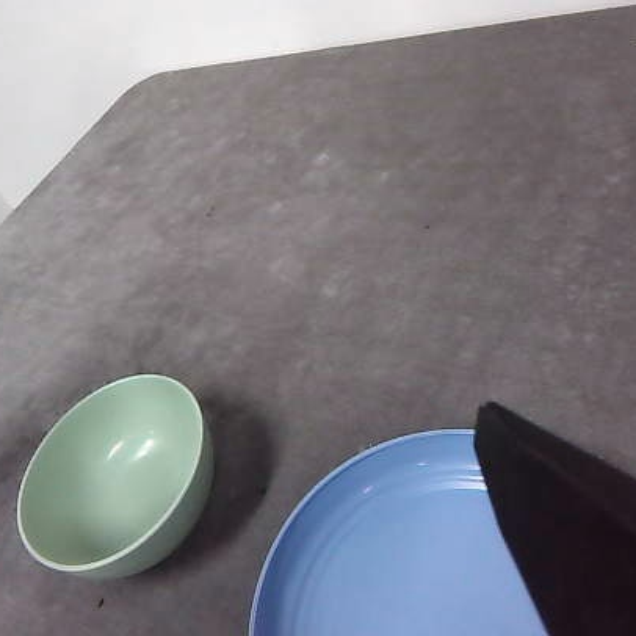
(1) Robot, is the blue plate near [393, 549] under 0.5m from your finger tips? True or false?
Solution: true
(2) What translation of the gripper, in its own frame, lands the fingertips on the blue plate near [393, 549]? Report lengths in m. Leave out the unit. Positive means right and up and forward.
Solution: [0.096, -0.215, 0.197]
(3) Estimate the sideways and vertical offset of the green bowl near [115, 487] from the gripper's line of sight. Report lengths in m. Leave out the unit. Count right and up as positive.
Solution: [-0.073, -0.266]
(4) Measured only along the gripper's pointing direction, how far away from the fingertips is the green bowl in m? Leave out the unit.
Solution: 0.310
